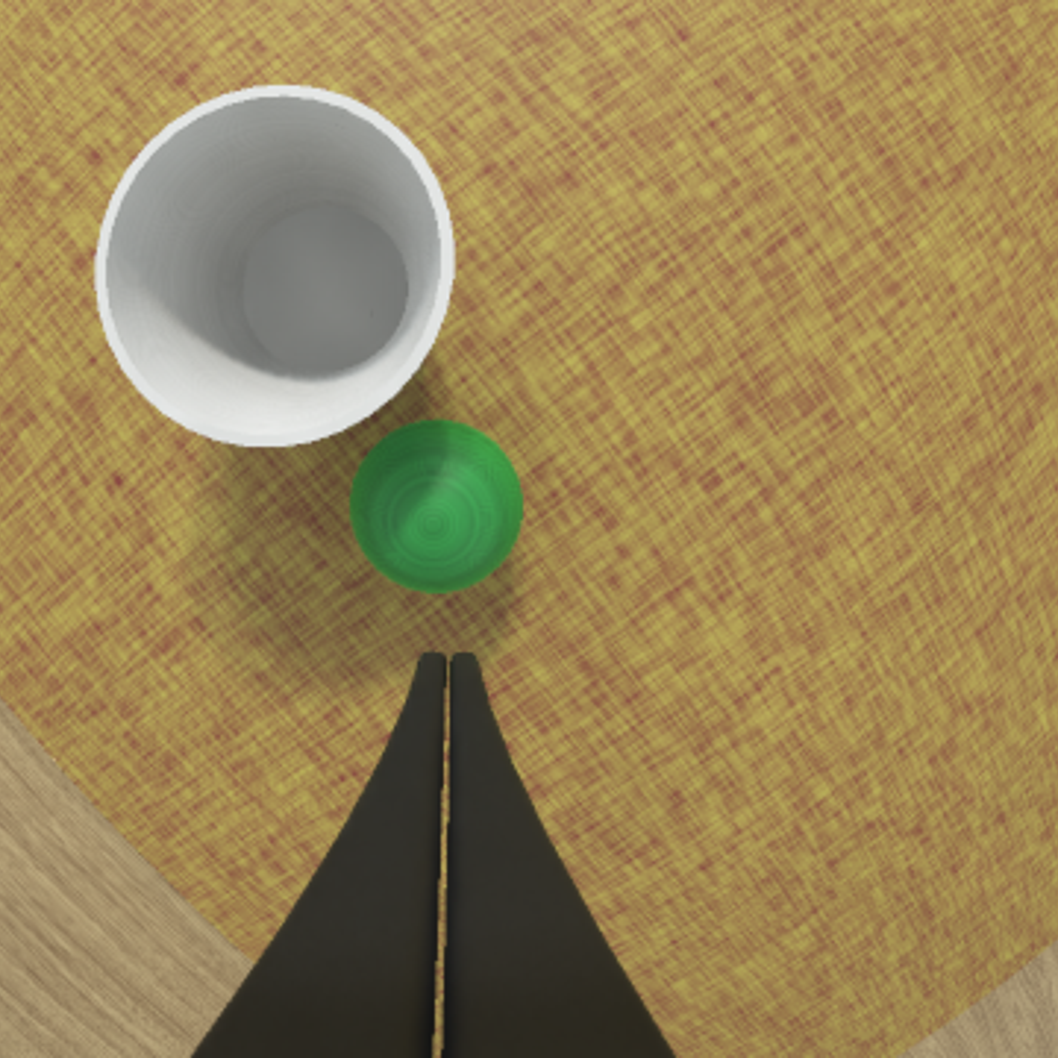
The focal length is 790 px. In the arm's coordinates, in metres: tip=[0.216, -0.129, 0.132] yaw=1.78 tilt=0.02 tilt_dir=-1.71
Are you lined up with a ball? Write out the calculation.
Ball: pixel (436, 506)
Spot straight below the gripper: (455, 550)
Gap right in the picture ≈ -0.006 m
Gap up in the picture ≈ 0.012 m
Picture right, in the arm's axes = (cos(yaw), sin(yaw)) = (cos(1.78), sin(1.78)) = (-0.208, 0.978)
Picture up, in the arm's axes = (-sin(yaw), cos(yaw)) = (-0.978, -0.208)
Move = gap right × picture right + gap up × picture up = -0.006 × (-0.208, 0.978) + 0.012 × (-0.978, -0.208) = (-0.010, -0.008) m
New position = tip + move = (0.216, -0.129) + (-0.010, -0.008) = (0.206, -0.137) m
Distance to move = √((-0.010)² + (-0.008)²) = 0.013 m
Lined up (within 0.02 m)? 0.013 < 0.02, so yes
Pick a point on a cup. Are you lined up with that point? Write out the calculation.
Cup: pixel (274, 265)
Spot straight below the gripper: (455, 550)
Gap right in the picture ≈ -0.062 m
Gap up in the picture ≈ 0.086 m
Picture right, in the arm's axes = (cos(yaw), sin(yaw)) = (cos(1.78), sin(1.78)) = (-0.208, 0.978)
Picture up, in the arm's axes = (-sin(yaw), cos(yaw)) = (-0.978, -0.208)
Move = gap right × picture right + gap up × picture up = -0.062 × (-0.208, 0.978) + 0.086 × (-0.978, -0.208) = (-0.071, -0.079) m
New position = tip + move = (0.216, -0.129) + (-0.071, -0.079) = (0.145, -0.208) m
Distance to move = √((-0.071)² + (-0.079)²) = 0.106 m
Lined up (within 0.02 m)? 0.106 ≥ 0.02, so no
